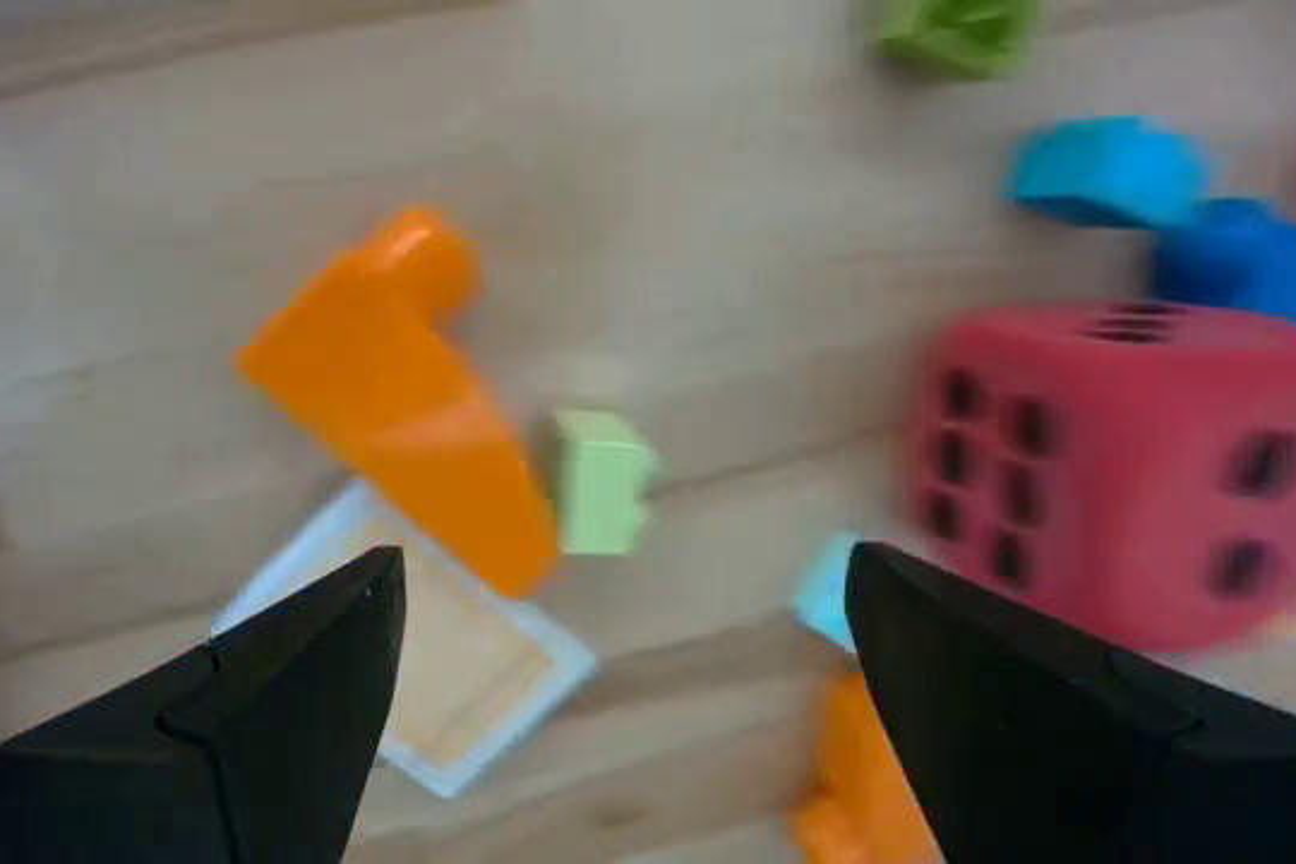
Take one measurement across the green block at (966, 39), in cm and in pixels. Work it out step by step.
Real size ~ 3.7 cm
Edges: (877, 39), (1028, 39)
Size in the image = 1028 - 877 = 151 px
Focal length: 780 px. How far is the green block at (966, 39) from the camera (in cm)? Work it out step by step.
Depth = focal length * real size / size in the image = 780 * 3.7 / 151 = 19.1 cm
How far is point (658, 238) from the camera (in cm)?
22.0
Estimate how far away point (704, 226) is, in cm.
22.1
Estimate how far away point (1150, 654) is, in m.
0.20
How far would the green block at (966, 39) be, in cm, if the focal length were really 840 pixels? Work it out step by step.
Depth = focal length * real size / size in the image = 840 * 3.7 / 151 = 20.6 cm
